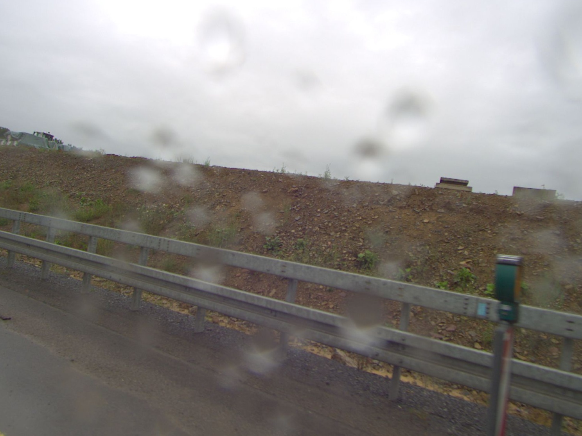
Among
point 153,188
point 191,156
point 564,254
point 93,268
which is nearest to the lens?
point 93,268

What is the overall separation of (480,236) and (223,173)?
36.4 ft

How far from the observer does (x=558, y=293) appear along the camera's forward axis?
743cm

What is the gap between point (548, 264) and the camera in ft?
29.7

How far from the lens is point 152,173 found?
1921cm

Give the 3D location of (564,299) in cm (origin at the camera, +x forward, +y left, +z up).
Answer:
(746, -526, -151)

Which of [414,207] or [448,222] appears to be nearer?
[448,222]

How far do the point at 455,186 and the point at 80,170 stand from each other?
1955 cm

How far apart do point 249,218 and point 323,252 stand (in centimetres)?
371

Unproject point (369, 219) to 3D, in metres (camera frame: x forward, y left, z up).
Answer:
(12.08, -2.45, -0.05)

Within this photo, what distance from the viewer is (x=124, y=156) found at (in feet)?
76.8

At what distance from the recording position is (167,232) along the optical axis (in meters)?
13.9

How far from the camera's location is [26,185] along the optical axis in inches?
794

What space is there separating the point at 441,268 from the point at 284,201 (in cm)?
580

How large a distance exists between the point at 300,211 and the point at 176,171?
8308mm

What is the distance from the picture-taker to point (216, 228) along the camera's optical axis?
1207 cm

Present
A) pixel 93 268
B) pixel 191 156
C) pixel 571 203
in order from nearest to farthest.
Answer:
pixel 93 268 < pixel 571 203 < pixel 191 156

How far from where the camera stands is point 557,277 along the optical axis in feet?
28.0

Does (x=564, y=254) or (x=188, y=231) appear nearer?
(x=564, y=254)

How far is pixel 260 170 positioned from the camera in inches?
693

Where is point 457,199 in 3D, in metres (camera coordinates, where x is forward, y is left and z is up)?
(12.33, -5.27, 0.55)

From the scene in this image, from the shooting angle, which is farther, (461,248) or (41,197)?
(41,197)

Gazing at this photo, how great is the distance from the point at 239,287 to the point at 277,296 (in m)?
1.16
